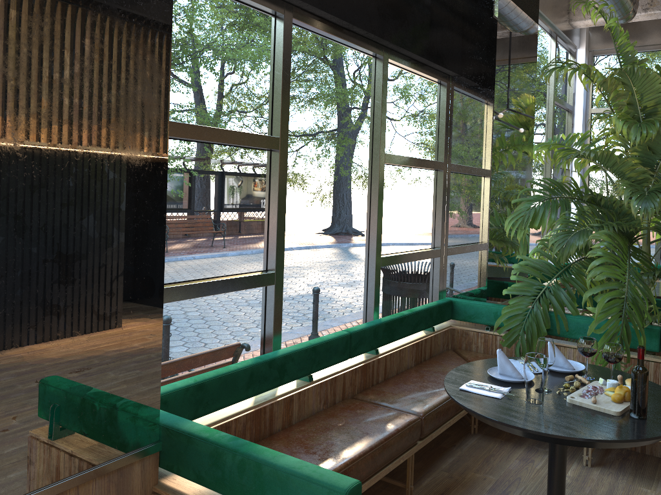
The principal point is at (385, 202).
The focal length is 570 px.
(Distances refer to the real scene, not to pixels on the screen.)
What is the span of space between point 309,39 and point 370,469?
226 centimetres

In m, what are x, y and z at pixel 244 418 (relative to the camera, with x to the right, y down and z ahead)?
(-0.65, 1.00, 2.63)

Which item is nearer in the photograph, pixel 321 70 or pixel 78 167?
pixel 78 167

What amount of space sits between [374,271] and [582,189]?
17.2ft

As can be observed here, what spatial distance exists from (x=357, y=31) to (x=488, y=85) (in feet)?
4.65

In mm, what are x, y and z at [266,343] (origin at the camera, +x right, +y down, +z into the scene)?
(-618, 745, 3000)

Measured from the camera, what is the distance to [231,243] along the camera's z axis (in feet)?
9.15

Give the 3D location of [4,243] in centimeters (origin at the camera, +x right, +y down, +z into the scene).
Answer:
(-101, 11, 152)

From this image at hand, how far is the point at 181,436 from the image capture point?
75.0 inches

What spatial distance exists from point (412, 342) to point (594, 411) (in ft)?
5.55

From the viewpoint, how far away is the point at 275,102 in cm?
298

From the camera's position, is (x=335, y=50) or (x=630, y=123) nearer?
(x=335, y=50)

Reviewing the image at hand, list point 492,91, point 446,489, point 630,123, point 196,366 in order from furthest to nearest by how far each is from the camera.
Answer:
1. point 492,91
2. point 630,123
3. point 446,489
4. point 196,366

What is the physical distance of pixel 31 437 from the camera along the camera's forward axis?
5.24ft

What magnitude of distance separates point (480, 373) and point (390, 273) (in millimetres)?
1282

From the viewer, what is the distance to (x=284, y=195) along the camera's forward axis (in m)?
3.01

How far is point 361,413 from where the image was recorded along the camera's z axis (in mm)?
3069

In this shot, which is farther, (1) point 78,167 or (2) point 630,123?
(2) point 630,123

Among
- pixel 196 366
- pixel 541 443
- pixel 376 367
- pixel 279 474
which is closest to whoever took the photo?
pixel 279 474

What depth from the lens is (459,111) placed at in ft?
15.1

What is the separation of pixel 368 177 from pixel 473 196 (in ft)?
3.64

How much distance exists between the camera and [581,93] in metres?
8.00

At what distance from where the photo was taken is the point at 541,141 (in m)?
7.02
